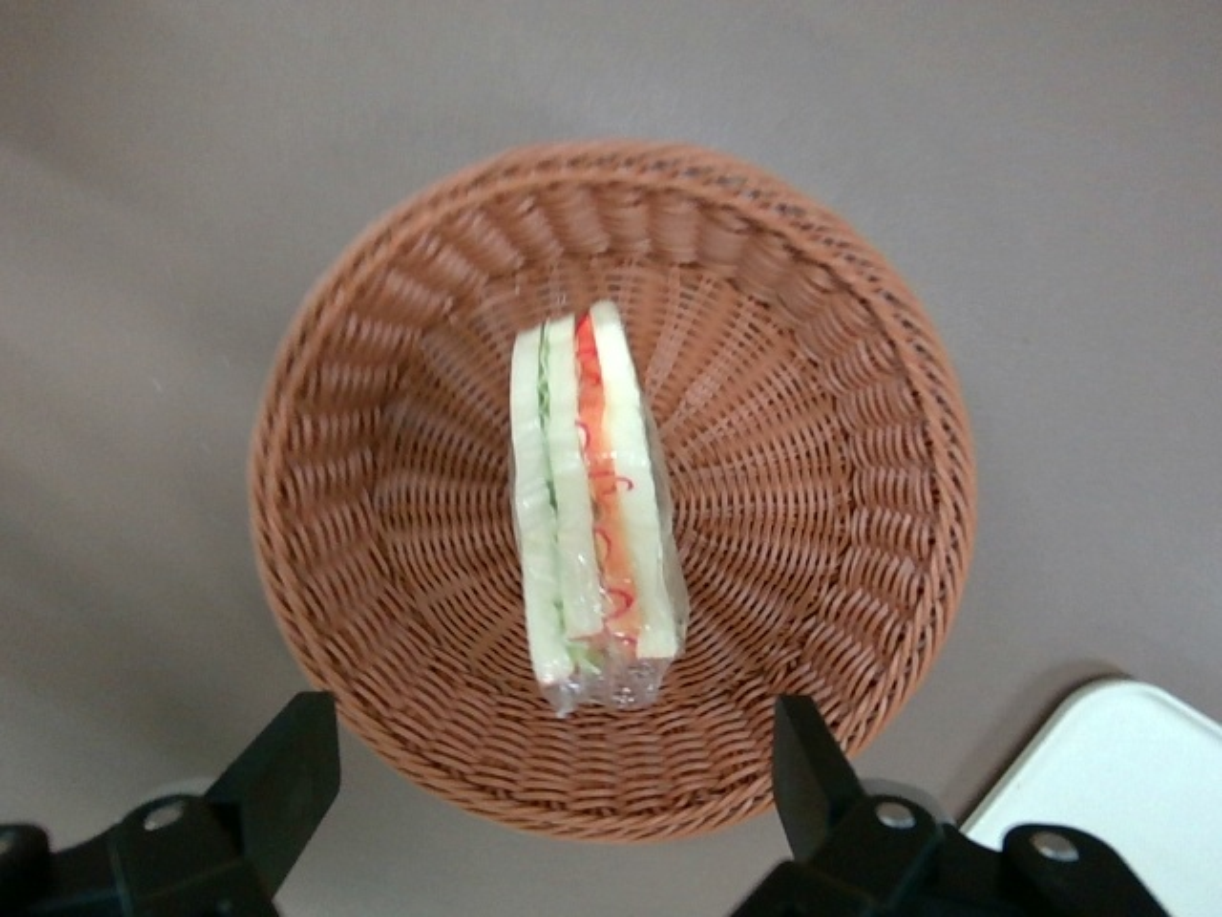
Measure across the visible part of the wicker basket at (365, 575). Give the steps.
Actual size ≈ 29.1 cm
Opposite edges: (310, 675), (917, 303)
Size in pixels = √((917 − 310)² + (675 − 303)²) = 712 px
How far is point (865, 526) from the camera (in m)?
0.330
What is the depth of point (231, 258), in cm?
33.7
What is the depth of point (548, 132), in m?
0.322
